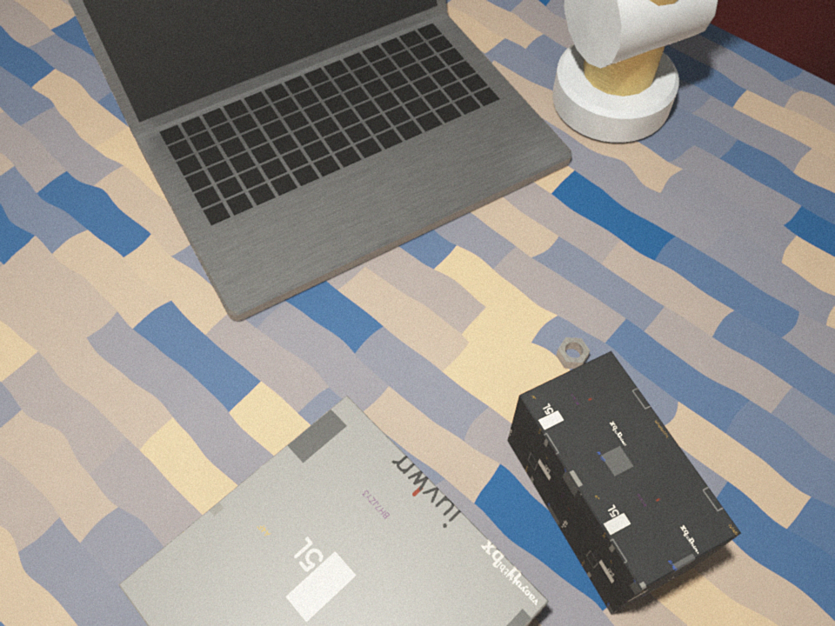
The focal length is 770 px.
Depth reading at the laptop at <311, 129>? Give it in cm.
64
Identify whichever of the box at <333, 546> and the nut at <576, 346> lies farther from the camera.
nut
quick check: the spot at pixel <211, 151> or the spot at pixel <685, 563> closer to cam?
spot at pixel <685, 563>
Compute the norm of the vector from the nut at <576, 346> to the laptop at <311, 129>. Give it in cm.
28
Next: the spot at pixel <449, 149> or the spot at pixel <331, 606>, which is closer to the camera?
spot at pixel <331, 606>
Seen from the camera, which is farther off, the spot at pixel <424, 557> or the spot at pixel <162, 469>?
spot at pixel <162, 469>
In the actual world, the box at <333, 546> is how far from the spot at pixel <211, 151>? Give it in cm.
34
